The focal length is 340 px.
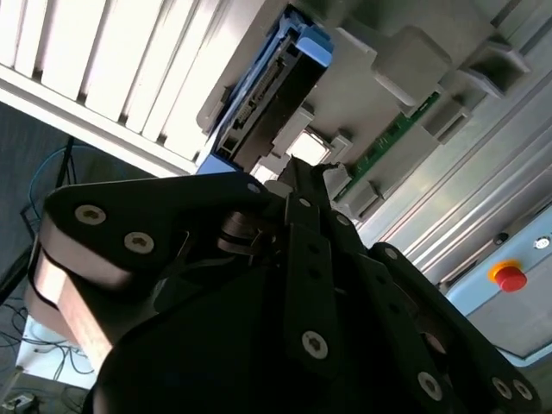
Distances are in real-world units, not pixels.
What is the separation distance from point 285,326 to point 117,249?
3.9cm

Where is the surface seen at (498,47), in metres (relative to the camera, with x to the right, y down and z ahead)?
(0.176, -0.125, 0.266)

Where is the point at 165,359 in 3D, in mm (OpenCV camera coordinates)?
(-19, 27, 59)

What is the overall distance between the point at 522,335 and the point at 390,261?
1.613 ft

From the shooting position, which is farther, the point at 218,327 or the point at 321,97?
the point at 321,97

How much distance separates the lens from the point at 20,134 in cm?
120.5

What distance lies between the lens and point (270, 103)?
0.541 feet

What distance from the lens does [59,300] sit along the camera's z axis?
79mm

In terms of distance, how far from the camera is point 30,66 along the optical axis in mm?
300

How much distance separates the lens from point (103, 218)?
0.254 feet

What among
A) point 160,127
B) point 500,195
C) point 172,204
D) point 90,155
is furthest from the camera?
point 90,155

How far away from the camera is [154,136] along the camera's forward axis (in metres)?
0.34

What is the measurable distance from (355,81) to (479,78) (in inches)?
3.81

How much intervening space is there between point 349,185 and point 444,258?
0.19 meters

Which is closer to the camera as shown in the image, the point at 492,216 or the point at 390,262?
the point at 390,262

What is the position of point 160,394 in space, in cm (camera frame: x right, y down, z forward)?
(-1.8, 3.0, 5.4)

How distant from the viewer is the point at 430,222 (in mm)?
395

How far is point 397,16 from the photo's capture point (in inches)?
10.71

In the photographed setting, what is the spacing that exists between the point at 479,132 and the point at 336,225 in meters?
0.29

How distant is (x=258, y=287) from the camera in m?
0.08

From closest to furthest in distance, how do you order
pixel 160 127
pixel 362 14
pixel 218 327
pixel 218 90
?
pixel 218 327 → pixel 362 14 → pixel 218 90 → pixel 160 127

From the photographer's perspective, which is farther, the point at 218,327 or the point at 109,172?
the point at 109,172

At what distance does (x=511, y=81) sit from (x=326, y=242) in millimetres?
257
